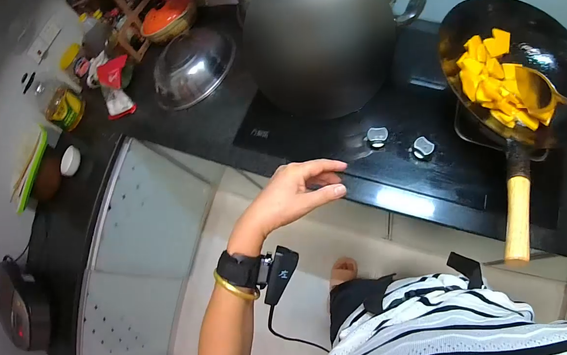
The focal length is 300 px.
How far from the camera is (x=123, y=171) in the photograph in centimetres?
98.0

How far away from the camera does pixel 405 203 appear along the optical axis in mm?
1233

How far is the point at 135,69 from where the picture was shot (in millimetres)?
974

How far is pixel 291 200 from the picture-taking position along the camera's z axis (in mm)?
326

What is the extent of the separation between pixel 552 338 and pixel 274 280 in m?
0.294

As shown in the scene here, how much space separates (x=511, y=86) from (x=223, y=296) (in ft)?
2.102

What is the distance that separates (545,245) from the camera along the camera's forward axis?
44.9 centimetres

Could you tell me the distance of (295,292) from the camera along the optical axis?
3.996 ft

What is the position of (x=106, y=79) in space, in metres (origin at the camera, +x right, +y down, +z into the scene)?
(-0.662, -0.340, 0.904)

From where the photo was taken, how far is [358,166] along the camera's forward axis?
605 mm

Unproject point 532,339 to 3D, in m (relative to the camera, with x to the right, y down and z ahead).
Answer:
(0.165, 0.117, 0.133)

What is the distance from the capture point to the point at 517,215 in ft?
0.977

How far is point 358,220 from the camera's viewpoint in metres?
1.109

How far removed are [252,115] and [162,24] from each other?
563 millimetres

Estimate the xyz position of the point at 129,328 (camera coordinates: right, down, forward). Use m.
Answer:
(-0.746, 0.642, 1.113)
